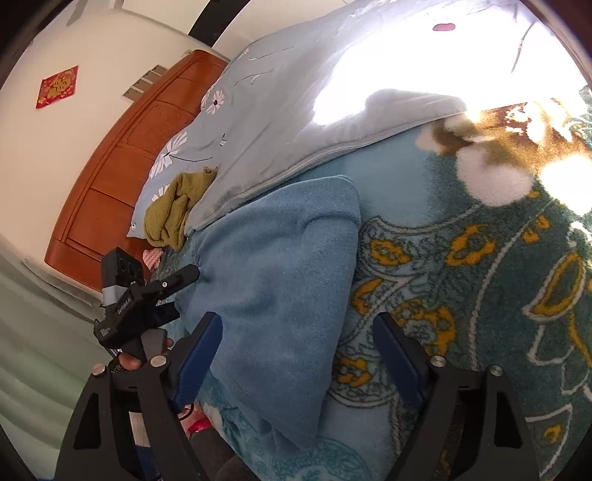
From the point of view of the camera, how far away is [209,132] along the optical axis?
2.605ft

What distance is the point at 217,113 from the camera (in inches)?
32.30

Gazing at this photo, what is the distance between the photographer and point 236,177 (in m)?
0.365

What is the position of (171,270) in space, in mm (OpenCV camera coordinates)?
(-364, 47, 599)

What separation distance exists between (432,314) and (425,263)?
2.7 cm

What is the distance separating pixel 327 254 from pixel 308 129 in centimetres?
17.9

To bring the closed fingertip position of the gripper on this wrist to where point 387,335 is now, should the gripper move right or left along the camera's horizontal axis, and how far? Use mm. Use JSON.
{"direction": "right", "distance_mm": 40}

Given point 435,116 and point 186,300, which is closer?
point 435,116

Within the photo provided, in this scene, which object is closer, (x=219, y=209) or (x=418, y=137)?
(x=418, y=137)

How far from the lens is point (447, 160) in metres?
0.108

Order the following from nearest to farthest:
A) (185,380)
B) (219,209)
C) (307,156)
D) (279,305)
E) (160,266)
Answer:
1. (185,380)
2. (279,305)
3. (307,156)
4. (219,209)
5. (160,266)

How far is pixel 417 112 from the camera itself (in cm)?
12.8

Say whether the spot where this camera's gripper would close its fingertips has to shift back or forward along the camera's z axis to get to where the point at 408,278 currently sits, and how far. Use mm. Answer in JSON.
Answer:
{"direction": "back", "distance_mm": 20}

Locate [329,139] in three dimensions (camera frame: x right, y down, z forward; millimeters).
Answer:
(32, -109, 194)

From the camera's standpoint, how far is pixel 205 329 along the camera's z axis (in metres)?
0.095

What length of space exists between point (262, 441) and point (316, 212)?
0.177 m

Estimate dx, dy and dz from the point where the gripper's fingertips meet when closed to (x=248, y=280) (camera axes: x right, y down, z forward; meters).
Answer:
(-0.035, -0.018, 0.032)

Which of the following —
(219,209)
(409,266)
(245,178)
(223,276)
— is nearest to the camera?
(409,266)

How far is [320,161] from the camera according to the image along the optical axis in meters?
0.209

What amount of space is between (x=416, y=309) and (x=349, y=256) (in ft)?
0.157

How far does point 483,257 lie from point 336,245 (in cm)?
8.1

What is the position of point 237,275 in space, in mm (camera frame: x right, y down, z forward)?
(-46, 17, 176)

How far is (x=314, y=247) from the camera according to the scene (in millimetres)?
132

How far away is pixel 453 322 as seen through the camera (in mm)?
82

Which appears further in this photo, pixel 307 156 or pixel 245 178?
pixel 245 178

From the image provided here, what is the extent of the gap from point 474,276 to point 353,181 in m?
0.116

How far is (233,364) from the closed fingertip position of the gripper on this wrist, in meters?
0.054
